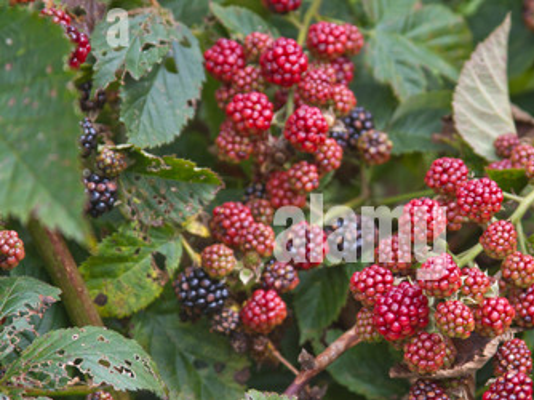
How broad is the black ripe blackberry at (199,293)? 0.7 in
I'm curious how wide the red unripe blackberry at (402,312) is. Probably around 0.7 in.
For this image, determine the depth of the green stem at (77,303). I'd estimate 15.7 in.
